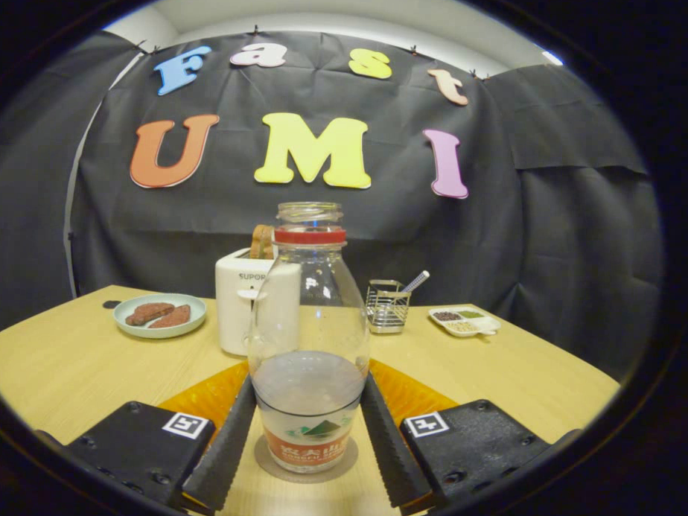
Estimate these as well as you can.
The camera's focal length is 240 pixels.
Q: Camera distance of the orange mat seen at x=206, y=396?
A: 8.1 cm
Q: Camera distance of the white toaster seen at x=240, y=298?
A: 29.0 cm
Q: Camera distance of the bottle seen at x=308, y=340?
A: 9.3 cm
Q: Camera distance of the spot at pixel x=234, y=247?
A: 61.0 cm
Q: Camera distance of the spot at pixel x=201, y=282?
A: 59.7 cm
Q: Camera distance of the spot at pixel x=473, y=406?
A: 7.1 cm
